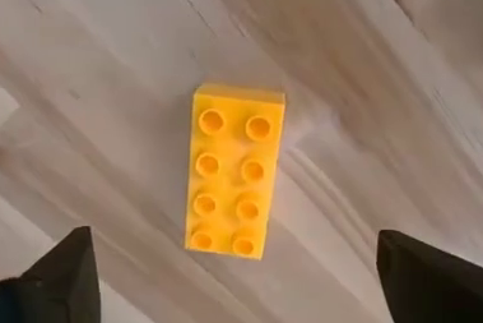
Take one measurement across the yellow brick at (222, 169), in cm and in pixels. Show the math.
True span ≈ 3.1 cm
Edge pixels: (189, 165), (274, 176)
Apparent span = √((274 − 189)² + (176 − 165)²) = 86 px
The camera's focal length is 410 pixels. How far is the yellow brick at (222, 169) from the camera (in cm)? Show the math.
Depth = focal length × true span ÷ apparent span = 410 × 3.1 ÷ 86 = 14.8 cm
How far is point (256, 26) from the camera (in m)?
0.149
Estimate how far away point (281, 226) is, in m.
0.182
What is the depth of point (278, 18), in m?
0.148
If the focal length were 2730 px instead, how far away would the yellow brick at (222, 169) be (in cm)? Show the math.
Depth = focal length × true span ÷ apparent span = 2730 × 3.1 ÷ 86 = 98.4 cm
